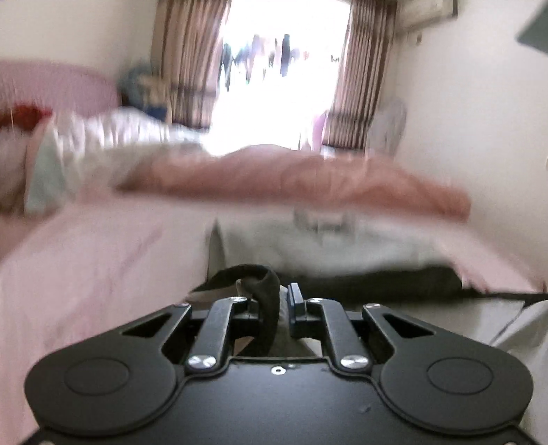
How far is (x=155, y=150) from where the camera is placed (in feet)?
2.516

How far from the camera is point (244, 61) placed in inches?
113.53

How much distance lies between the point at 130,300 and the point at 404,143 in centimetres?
284.6

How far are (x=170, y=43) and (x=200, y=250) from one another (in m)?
2.643

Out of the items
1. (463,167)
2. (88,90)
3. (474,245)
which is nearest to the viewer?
(474,245)

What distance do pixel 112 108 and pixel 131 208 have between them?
1560mm

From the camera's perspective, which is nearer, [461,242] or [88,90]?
[461,242]

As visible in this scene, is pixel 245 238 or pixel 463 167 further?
pixel 463 167

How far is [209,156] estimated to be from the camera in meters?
0.808

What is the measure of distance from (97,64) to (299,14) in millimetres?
2395

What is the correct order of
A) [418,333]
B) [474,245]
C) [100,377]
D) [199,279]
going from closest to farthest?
1. [100,377]
2. [418,333]
3. [199,279]
4. [474,245]

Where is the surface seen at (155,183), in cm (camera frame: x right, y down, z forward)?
(-36.0, -11.8, 73.6)

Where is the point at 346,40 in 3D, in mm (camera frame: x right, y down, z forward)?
(818, -2100, 2411)

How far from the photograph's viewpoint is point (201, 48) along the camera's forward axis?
209.0 cm

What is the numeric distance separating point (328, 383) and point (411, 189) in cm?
112.2

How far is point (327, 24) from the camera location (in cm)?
256.7

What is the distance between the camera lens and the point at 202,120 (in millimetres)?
2362

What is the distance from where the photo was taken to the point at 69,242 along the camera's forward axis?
402 millimetres

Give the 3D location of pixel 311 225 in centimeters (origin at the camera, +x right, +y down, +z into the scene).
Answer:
(8.5, 0.7, 60.3)

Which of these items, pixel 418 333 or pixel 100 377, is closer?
pixel 100 377

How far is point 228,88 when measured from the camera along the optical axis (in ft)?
9.924

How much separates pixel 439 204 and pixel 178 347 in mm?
1208

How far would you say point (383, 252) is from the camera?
1.683 ft
